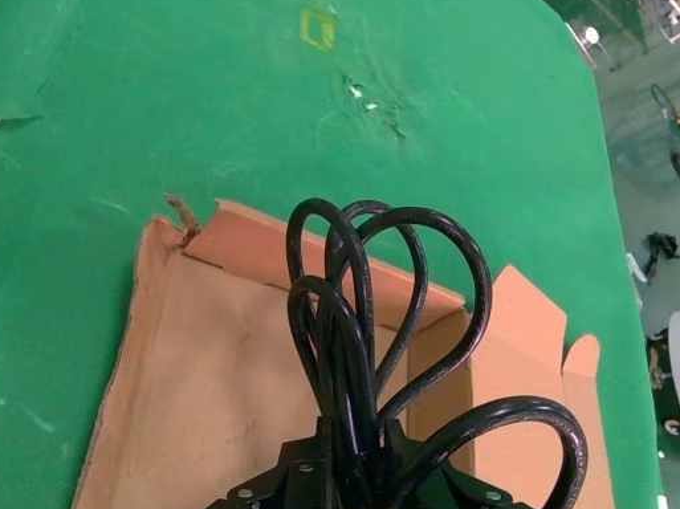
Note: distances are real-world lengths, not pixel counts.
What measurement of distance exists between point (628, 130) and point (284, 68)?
3.210 metres

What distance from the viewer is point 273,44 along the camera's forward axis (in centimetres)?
39.3

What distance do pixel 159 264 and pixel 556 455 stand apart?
0.333 meters

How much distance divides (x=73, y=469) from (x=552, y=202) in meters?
0.498

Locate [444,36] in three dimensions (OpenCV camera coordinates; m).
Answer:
(0.109, -0.227, 0.540)

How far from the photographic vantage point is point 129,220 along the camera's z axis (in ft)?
0.925

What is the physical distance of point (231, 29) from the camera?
1.221 ft

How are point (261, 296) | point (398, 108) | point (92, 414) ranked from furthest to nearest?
point (398, 108), point (261, 296), point (92, 414)

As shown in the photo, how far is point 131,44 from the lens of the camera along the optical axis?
31.9 cm

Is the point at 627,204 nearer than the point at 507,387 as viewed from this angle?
No

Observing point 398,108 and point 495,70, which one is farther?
point 495,70

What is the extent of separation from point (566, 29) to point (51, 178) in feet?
2.389

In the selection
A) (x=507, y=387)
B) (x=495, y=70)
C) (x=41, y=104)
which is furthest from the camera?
(x=495, y=70)

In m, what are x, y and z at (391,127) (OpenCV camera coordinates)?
(0.044, -0.107, 0.441)

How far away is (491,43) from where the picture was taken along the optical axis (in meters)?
0.596

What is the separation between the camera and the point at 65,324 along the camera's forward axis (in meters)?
0.246

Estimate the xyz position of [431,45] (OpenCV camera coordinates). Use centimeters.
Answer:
(9.2, -21.0, 52.1)

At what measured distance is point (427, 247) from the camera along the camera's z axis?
417mm

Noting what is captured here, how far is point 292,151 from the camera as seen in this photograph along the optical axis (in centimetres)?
36.8

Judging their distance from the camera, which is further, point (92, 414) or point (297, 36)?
point (297, 36)

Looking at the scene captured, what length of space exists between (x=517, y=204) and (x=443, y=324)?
0.218 metres

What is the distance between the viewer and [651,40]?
12.665 ft

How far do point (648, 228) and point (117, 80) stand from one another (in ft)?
9.706
